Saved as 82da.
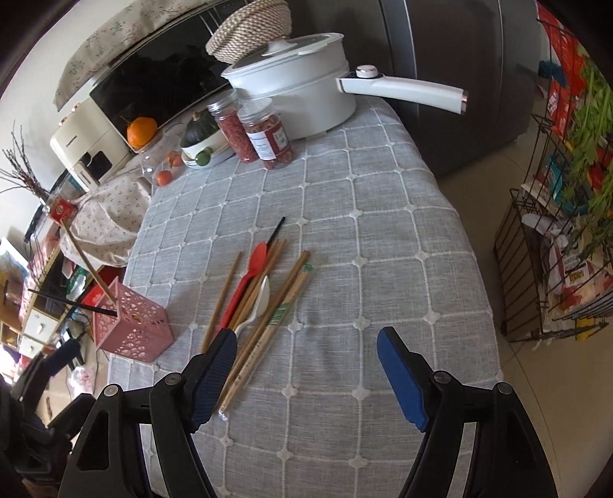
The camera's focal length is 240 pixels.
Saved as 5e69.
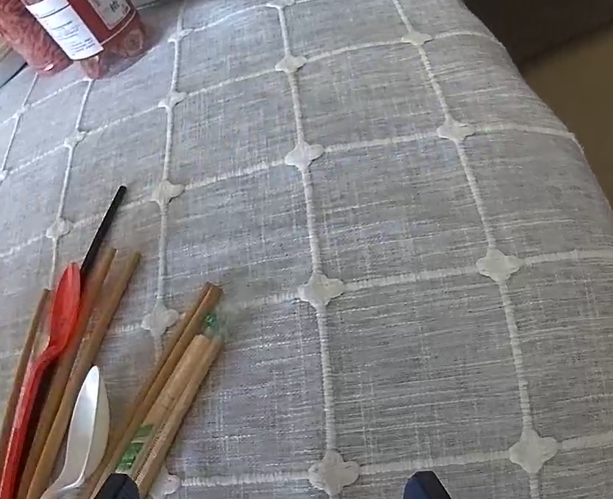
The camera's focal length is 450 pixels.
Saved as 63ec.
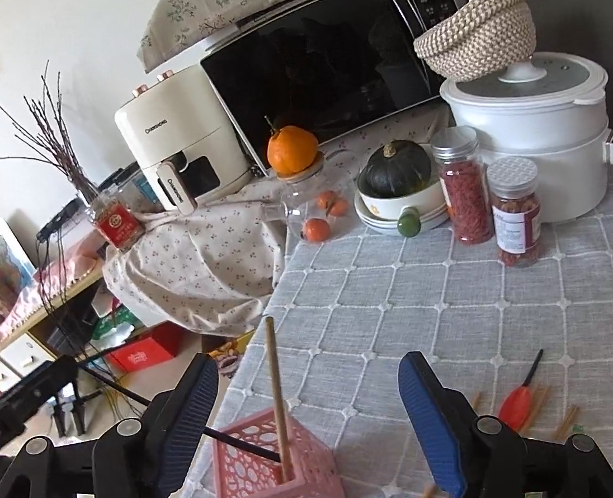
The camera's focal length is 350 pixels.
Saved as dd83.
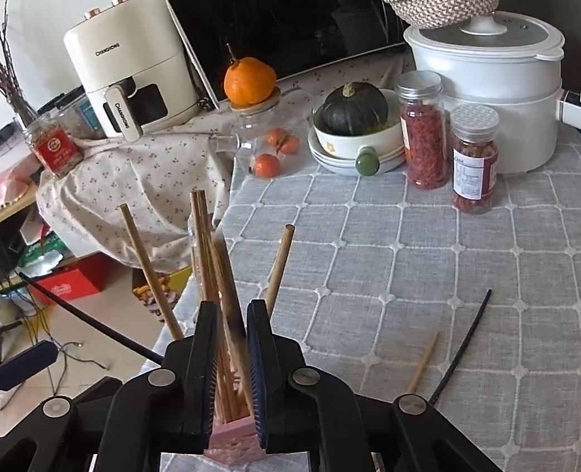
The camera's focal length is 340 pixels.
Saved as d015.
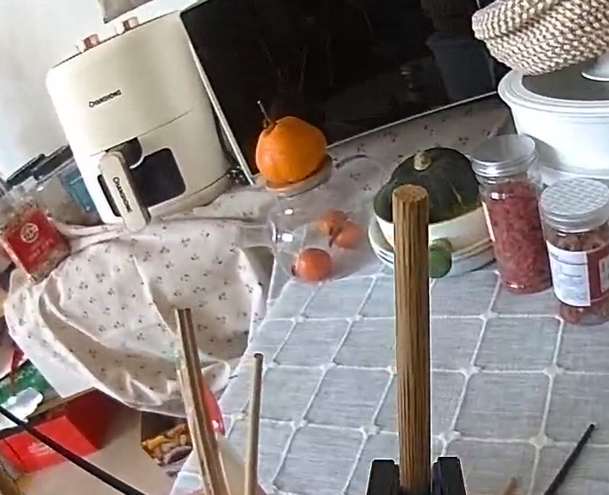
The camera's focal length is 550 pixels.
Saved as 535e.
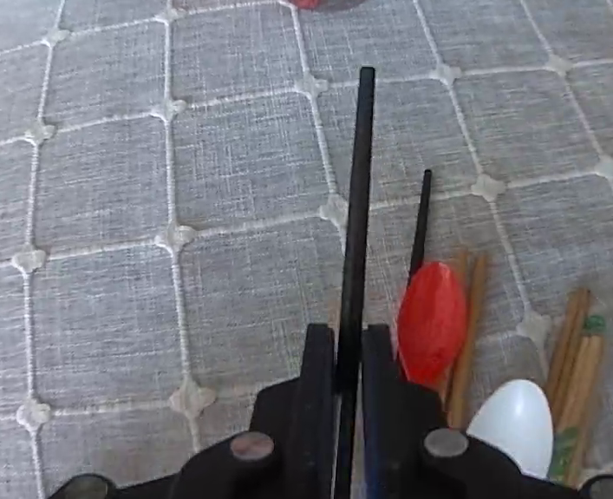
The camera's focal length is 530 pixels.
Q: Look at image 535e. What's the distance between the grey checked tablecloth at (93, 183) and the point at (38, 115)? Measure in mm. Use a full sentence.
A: The grey checked tablecloth at (93, 183) and the point at (38, 115) sit about 63 millimetres from each other.
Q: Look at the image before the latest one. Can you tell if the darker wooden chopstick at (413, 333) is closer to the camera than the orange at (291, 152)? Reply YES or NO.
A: YES
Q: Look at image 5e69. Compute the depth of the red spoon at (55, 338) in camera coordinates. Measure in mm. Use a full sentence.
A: Seen from the camera, the red spoon at (55, 338) lies at a depth of 188 millimetres.
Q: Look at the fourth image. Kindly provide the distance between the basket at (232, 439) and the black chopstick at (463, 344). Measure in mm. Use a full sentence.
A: A straight line from the basket at (232, 439) to the black chopstick at (463, 344) would be 213 millimetres long.
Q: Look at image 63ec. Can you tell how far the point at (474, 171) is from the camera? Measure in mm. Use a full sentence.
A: The camera's distance to the point at (474, 171) comes out to 356 millimetres.
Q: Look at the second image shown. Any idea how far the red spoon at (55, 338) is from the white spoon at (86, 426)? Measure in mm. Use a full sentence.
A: The actual distance between the red spoon at (55, 338) and the white spoon at (86, 426) is close to 48 millimetres.
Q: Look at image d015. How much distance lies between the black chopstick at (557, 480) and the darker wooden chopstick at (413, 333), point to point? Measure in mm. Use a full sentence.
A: The segment joining the black chopstick at (557, 480) and the darker wooden chopstick at (413, 333) has a length of 288 millimetres.
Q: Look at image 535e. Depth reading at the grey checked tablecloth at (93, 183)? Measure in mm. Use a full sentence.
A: The grey checked tablecloth at (93, 183) appears at a camera distance of 251 millimetres.
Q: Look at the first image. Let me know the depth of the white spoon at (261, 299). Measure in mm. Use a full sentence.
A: In camera coordinates, the white spoon at (261, 299) has a depth of 259 millimetres.
